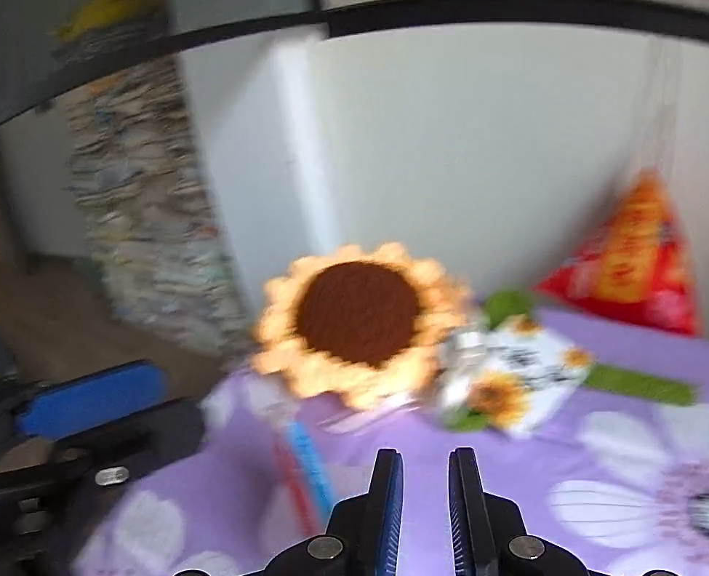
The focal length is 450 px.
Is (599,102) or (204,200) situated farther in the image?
(204,200)

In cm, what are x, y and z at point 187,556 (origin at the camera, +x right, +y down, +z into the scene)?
(-14.3, 20.4, 29.3)

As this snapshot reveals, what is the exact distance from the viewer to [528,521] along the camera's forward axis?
0.270 metres

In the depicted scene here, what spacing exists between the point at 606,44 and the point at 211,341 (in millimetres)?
1265

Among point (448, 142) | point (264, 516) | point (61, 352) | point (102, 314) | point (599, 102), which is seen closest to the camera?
point (264, 516)

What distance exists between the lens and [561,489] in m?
0.285

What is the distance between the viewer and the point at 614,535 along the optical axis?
24.0 cm

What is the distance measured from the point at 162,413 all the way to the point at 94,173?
1.424 meters

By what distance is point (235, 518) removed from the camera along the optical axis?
319 mm

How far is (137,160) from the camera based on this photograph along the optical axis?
1.084m

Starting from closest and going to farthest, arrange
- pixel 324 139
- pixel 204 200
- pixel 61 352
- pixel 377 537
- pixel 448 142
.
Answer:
pixel 377 537 < pixel 448 142 < pixel 324 139 < pixel 204 200 < pixel 61 352

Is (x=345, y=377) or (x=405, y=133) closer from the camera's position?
(x=345, y=377)

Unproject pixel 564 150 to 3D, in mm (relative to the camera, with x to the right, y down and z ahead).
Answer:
(279, -197, 548)

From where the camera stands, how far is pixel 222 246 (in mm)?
1083

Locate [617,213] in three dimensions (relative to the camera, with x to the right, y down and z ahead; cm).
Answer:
(32.5, -10.4, 49.0)

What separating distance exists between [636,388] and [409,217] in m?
0.484

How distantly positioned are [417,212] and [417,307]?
13.44 inches

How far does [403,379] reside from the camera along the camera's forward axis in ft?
1.257

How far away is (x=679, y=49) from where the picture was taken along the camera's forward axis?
39.0 centimetres

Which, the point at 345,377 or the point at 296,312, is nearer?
the point at 345,377

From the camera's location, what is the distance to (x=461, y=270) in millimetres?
742

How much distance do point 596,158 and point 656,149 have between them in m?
0.086

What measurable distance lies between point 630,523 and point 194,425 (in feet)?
0.982
